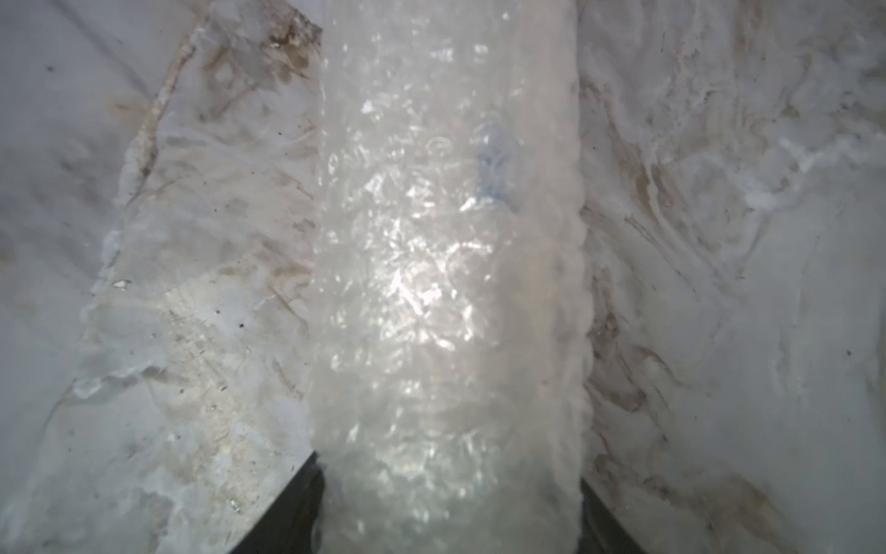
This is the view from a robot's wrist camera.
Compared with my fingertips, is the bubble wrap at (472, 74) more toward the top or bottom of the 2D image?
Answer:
top
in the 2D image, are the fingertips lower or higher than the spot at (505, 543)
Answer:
higher
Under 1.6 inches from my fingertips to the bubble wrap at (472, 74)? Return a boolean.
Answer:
false
